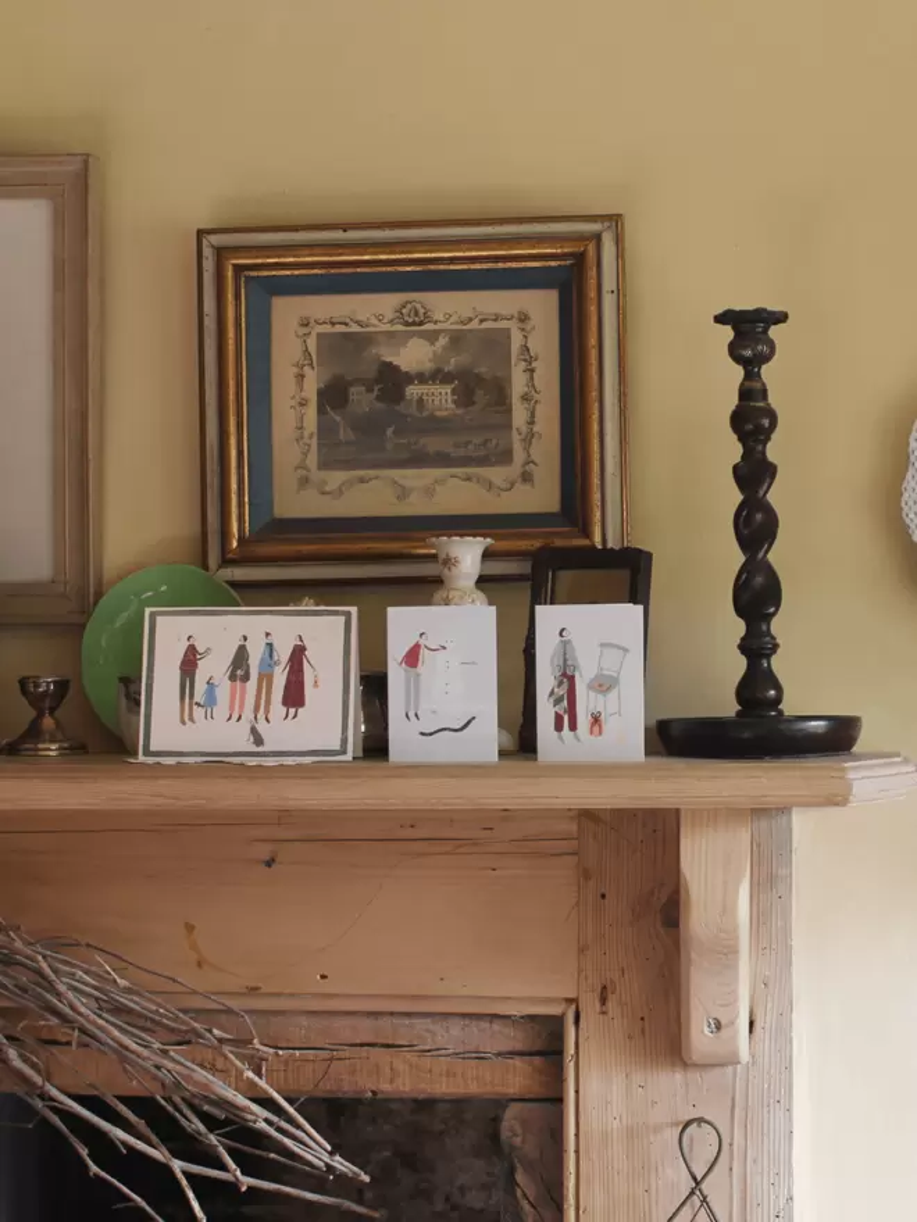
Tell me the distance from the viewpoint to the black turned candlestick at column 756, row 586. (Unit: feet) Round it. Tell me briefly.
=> It's about 6ft away.
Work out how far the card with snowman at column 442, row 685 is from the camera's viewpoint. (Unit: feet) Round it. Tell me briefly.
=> Estimated at 6ft.
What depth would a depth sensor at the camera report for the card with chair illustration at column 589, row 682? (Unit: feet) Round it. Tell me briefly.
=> Around 6ft.
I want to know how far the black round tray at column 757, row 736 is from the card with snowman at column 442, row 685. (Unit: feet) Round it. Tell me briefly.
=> approx 1ft
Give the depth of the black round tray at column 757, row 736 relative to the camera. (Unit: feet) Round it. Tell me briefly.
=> Depth: 6ft.
